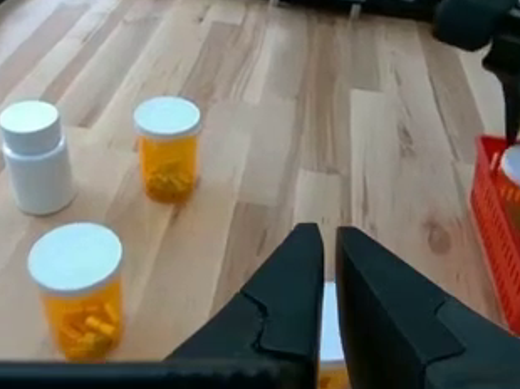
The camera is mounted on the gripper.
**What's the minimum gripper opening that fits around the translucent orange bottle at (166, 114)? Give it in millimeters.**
about 39 mm

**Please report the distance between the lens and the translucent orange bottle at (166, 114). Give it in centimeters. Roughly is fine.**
about 38 cm

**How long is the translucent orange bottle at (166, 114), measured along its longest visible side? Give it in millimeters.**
about 77 mm

